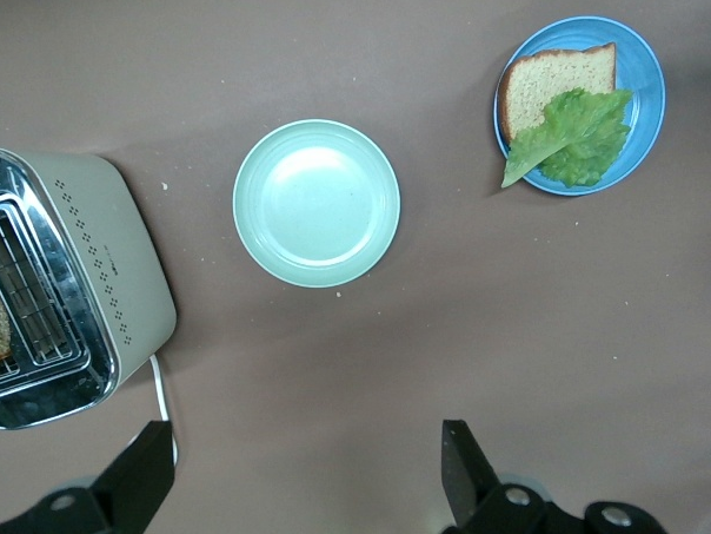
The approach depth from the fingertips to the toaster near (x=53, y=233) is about 230 mm.
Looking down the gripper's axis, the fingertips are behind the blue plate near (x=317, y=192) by 404 mm.
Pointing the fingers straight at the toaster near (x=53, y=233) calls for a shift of 234 mm left and 62 mm up.
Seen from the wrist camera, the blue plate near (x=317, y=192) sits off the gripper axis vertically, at 106 mm up.
